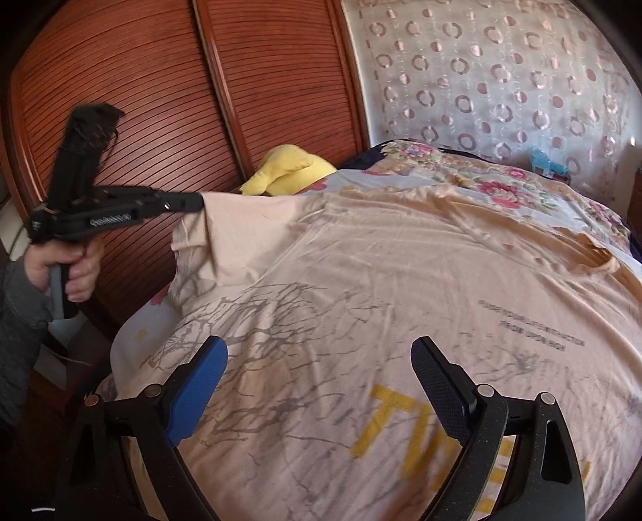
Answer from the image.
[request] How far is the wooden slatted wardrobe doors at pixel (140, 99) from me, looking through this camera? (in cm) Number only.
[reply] 44.6
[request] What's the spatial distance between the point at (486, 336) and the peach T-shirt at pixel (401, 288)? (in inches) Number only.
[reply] 3.1
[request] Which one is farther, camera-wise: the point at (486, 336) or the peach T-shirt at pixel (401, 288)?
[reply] peach T-shirt at pixel (401, 288)
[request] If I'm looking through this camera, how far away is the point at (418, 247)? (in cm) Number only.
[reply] 22.7
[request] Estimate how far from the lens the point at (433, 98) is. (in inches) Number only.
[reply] 54.0
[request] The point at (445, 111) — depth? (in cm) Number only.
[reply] 138.0
